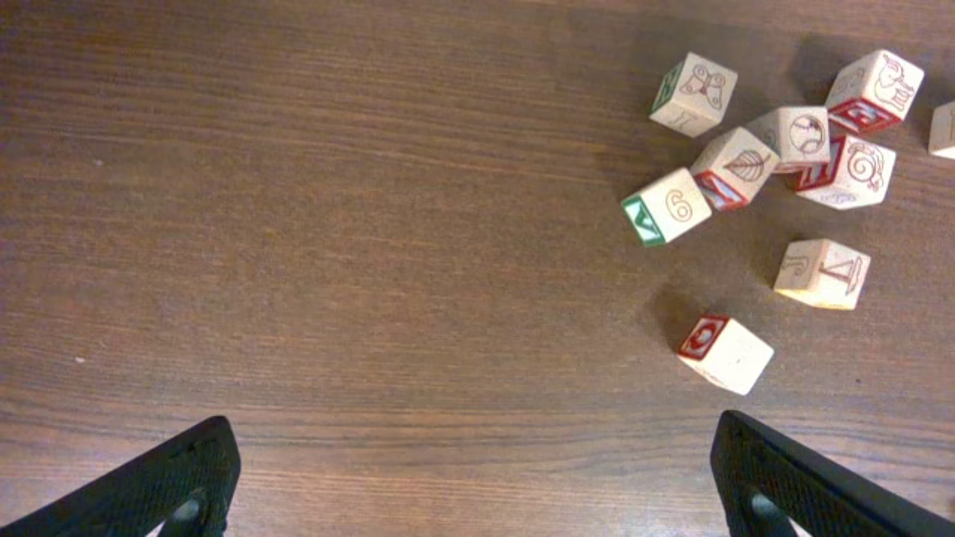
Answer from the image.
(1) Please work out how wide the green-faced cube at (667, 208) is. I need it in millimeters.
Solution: 39 mm
